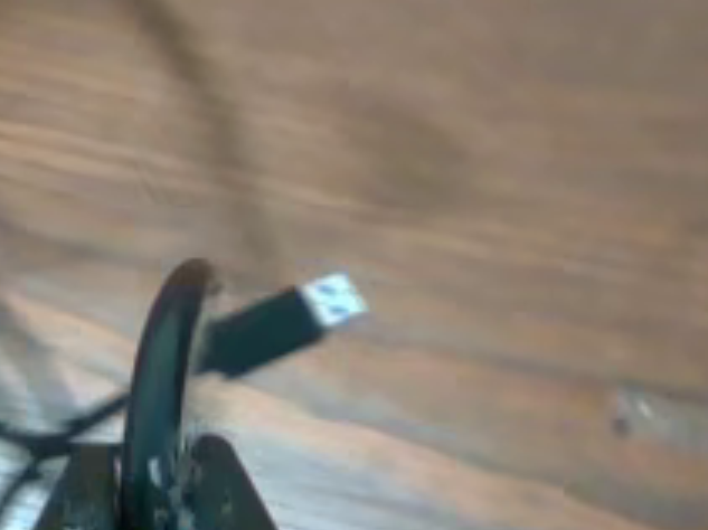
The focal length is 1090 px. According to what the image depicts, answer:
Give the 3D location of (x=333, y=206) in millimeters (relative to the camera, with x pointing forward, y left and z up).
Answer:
(346, 7, 19)

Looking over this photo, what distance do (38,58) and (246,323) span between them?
0.113 m

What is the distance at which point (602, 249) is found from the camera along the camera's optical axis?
0.340 m

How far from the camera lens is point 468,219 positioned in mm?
343

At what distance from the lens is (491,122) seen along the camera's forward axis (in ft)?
1.123

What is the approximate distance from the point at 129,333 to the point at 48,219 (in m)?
0.047

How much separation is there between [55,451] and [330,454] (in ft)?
0.291

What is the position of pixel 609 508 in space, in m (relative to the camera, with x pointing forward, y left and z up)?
(0.340, -0.070, -0.068)

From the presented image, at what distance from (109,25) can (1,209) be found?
0.072 meters

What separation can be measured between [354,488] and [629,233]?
111mm

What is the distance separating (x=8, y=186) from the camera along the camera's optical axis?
35.3 centimetres

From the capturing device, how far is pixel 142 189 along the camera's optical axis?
1.148ft

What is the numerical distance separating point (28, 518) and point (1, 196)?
0.107 metres

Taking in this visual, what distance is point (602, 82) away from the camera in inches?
13.39

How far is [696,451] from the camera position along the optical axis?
0.339 metres

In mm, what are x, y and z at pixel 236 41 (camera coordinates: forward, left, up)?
(348, 38, 72)

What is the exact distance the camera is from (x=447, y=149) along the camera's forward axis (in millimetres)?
343

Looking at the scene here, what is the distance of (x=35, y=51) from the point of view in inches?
13.87
